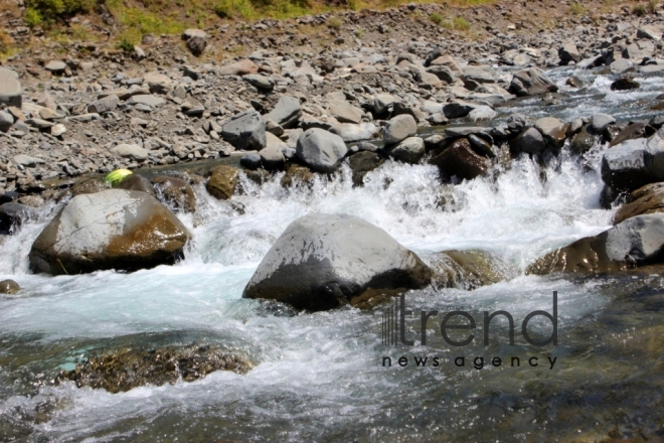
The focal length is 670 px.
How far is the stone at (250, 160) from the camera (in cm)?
1039.8
